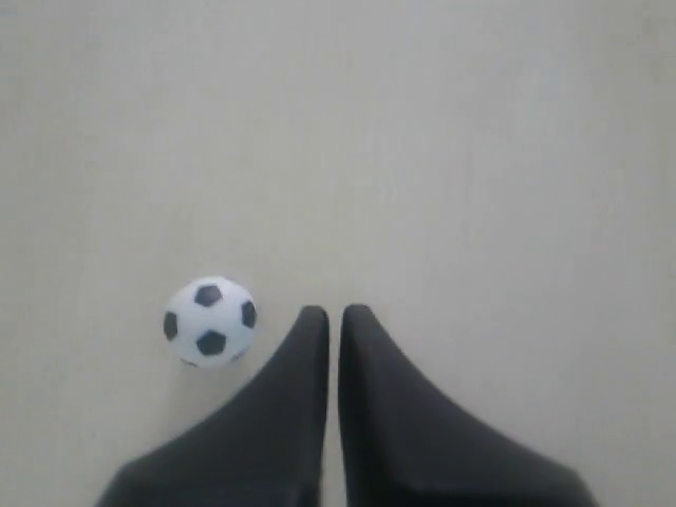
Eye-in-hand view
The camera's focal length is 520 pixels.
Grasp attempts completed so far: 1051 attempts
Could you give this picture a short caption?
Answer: Gripper above a pale surface with a ball
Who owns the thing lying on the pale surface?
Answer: I can't tell who owns it from the photo.
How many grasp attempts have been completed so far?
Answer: 1051 attempts
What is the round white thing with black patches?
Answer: It looks like a small toy soccer ball.
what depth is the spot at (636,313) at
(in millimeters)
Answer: 212 mm
